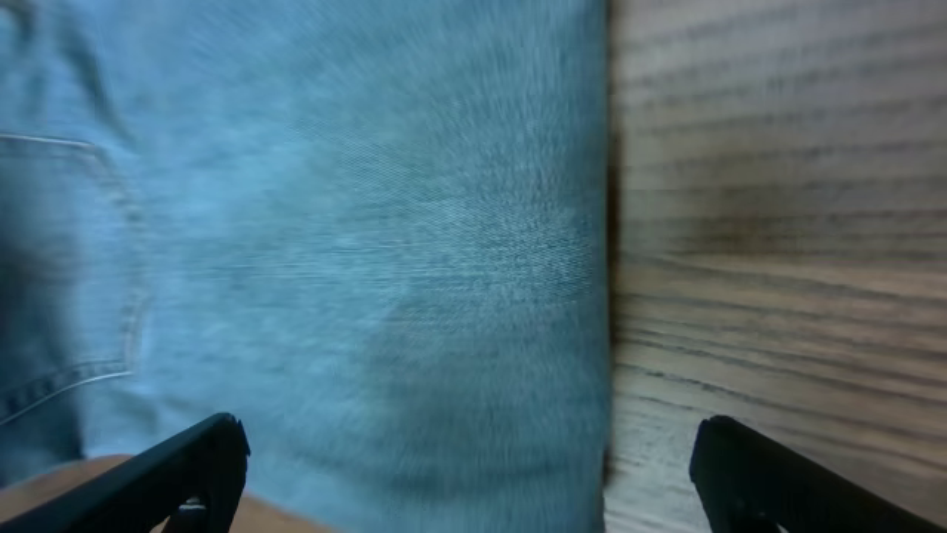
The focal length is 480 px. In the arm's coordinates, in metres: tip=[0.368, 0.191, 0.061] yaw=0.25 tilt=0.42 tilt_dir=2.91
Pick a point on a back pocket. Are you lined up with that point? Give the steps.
Back pocket: at (70, 227)
Going straight down, the gripper lands at: (547, 327)
Gap right in the picture ≈ -0.264 m
Gap up in the picture ≈ 0.015 m
Picture right, in the arm's axes = (cos(yaw), sin(yaw)) = (cos(0.25), sin(0.25)) = (0.969, 0.247)
Picture up, in the arm's axes = (-sin(yaw), cos(yaw)) = (-0.247, 0.969)
Move = gap right · picture right + gap up · picture up = -0.264 · (0.969, 0.247) + 0.015 · (-0.247, 0.969) = (-0.260, -0.051) m
Goal = tip + move = (0.368, 0.191) + (-0.260, -0.051) = (0.108, 0.140) m
Distance to move = √((-0.260)² + (-0.051)²) = 0.265 m
Lined up (within 0.02 m)? 0.265 ≥ 0.02, so no
